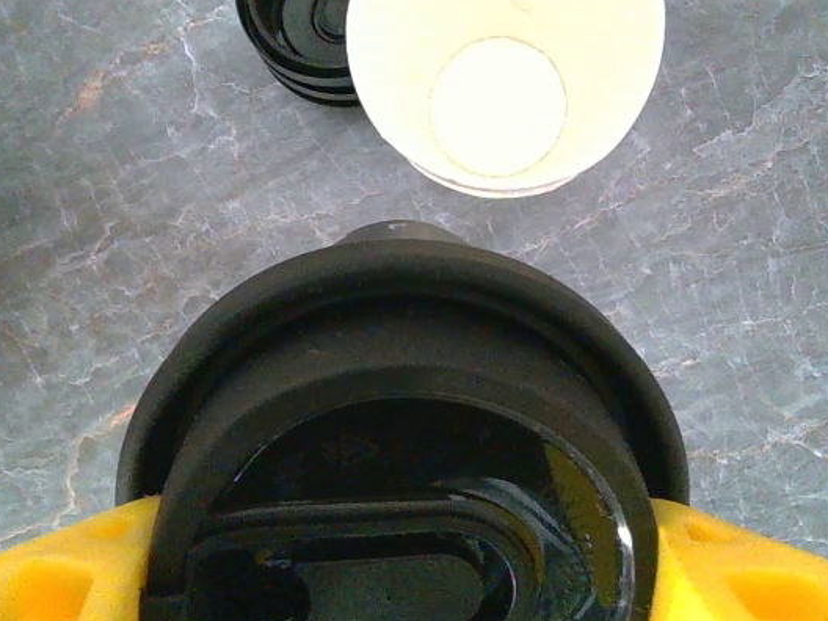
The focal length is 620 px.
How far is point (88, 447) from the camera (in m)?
0.354
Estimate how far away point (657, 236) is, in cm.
30.7
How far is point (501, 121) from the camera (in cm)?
27.1
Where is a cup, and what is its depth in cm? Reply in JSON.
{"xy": [505, 52], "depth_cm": 26.7}
